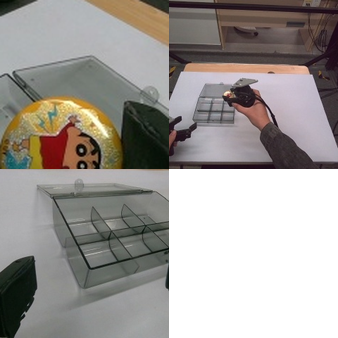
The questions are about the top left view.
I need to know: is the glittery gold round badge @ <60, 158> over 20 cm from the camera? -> No.
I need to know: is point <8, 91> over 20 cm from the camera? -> Yes.
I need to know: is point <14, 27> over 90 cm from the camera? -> No.
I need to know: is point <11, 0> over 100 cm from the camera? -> Yes.
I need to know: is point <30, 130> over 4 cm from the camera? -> Yes.
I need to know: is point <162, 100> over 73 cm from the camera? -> No.
